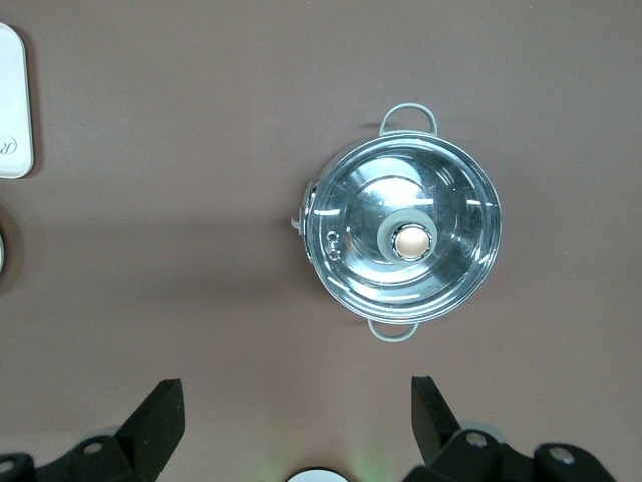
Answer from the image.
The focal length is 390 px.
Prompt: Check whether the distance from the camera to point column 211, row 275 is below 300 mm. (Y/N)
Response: N

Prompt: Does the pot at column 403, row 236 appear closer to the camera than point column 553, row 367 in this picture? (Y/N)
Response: Y

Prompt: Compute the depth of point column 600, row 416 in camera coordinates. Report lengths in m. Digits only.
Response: 0.678

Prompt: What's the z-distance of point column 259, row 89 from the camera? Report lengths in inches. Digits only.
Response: 22.7

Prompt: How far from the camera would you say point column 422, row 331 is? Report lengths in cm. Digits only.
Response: 65.1

